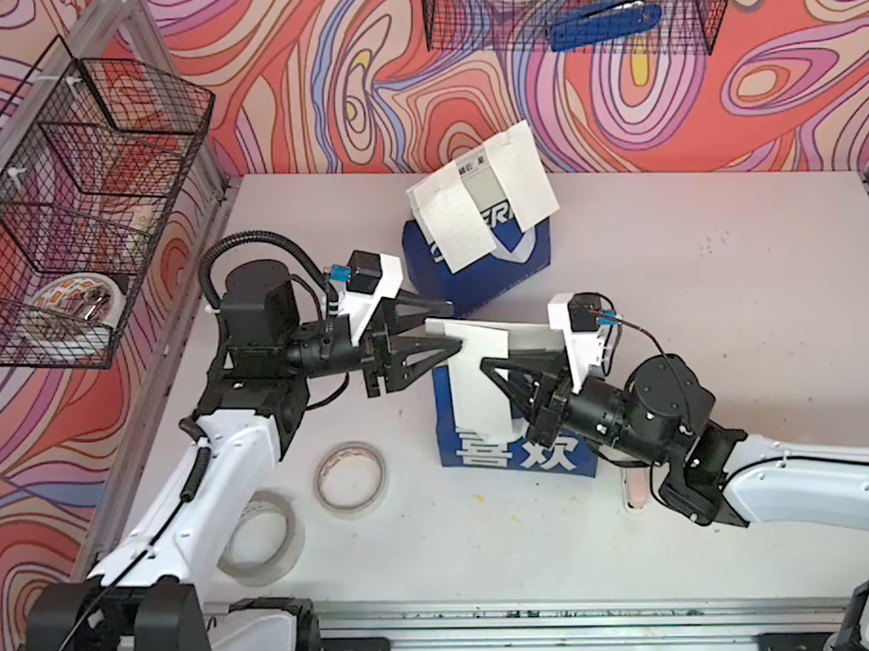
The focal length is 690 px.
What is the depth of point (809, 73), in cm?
110.8
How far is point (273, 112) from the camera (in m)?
1.15
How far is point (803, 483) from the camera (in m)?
0.55
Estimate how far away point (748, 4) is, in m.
1.02
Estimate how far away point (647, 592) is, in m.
0.81
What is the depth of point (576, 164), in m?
1.25
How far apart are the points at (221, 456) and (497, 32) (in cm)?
73.3
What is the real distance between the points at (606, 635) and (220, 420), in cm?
50.3
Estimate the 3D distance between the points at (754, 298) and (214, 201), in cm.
94.2
